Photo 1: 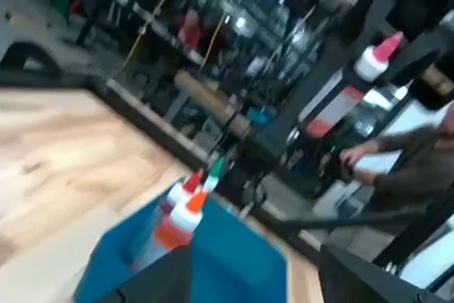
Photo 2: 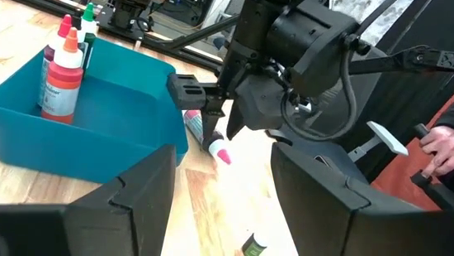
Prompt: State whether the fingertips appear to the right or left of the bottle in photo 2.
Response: right

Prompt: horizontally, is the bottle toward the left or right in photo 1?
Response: right

